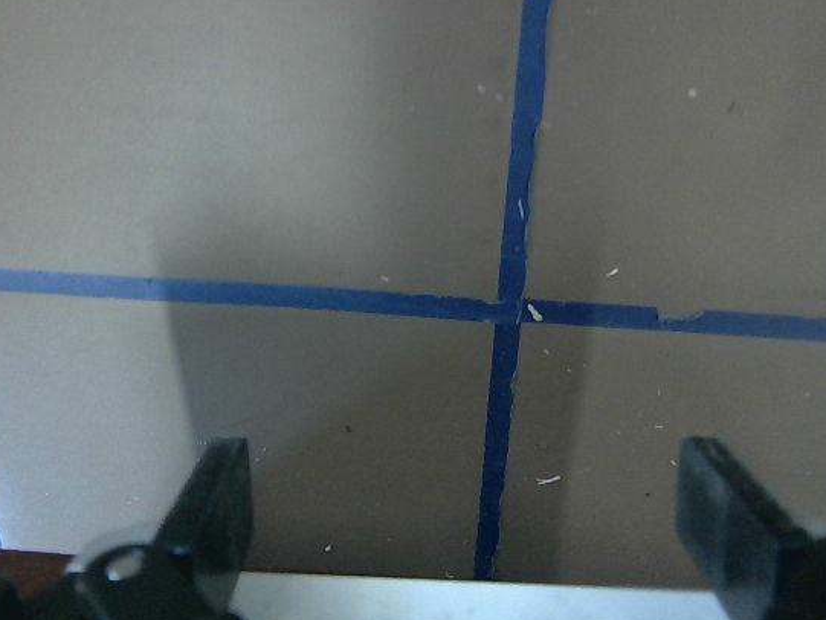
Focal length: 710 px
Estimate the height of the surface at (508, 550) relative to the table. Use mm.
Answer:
0 millimetres
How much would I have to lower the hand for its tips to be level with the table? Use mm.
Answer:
115 millimetres
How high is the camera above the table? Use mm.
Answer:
247 millimetres
